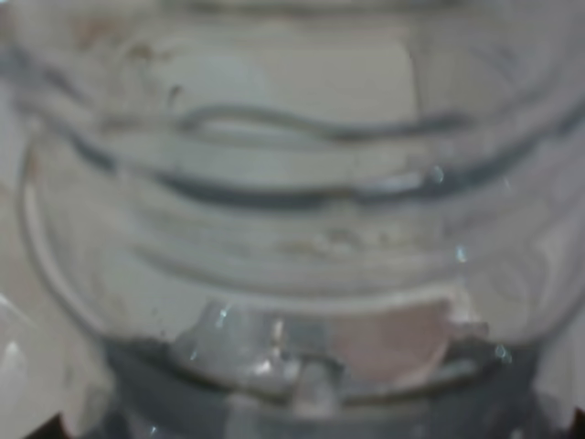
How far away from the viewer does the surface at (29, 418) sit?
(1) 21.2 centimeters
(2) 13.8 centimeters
1

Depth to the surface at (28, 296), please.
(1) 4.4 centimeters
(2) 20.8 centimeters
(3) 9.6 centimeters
2

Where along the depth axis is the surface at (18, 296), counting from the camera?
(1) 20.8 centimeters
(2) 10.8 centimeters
1

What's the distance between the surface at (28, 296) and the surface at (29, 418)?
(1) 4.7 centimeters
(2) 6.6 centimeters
1

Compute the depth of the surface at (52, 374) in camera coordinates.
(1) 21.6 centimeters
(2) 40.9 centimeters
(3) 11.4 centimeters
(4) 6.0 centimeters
1

